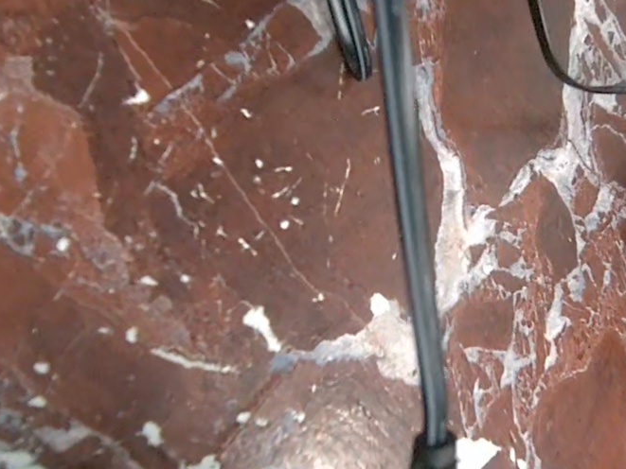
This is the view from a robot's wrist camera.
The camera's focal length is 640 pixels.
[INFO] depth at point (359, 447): 0.142 m
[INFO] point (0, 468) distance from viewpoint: 0.114 m
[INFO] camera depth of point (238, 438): 0.131 m
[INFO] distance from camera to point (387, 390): 0.148 m
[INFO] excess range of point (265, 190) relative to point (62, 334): 0.022 m
